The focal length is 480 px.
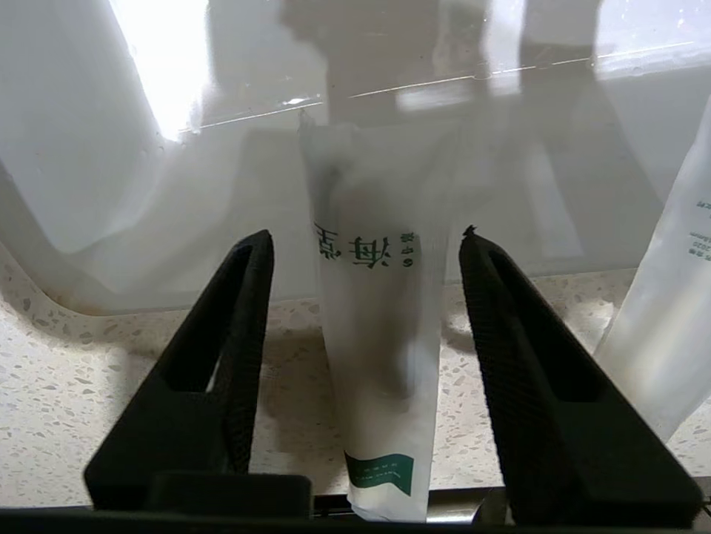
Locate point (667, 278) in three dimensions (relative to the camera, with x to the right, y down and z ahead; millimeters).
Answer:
(78, 3, 124)

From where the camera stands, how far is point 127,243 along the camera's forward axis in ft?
0.601

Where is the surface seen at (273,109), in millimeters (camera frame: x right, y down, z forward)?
(-38, -73, 223)

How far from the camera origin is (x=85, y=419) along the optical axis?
0.180 m

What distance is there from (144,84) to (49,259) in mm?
92

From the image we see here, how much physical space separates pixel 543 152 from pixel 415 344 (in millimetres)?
110

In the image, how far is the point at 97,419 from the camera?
18.1 centimetres

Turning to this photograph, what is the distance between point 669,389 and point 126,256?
189mm

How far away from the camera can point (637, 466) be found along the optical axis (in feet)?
0.230

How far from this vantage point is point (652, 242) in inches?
4.82

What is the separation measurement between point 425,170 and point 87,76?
14.7 centimetres

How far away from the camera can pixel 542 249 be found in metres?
0.161

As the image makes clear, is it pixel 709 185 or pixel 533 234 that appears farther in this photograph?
pixel 533 234

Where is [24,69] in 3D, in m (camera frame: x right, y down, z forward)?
(-0.108, -0.065, 0.152)

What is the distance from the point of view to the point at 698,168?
10.6cm

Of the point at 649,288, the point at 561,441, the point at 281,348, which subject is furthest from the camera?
the point at 281,348

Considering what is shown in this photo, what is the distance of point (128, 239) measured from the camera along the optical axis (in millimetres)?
185

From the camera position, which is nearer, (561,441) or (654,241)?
(561,441)

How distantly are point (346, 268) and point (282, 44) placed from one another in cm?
13.9

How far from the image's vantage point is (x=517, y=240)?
0.542ft

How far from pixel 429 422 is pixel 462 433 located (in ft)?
0.120

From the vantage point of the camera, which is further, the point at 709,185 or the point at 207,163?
the point at 207,163

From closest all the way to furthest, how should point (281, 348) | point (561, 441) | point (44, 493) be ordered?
1. point (561, 441)
2. point (281, 348)
3. point (44, 493)
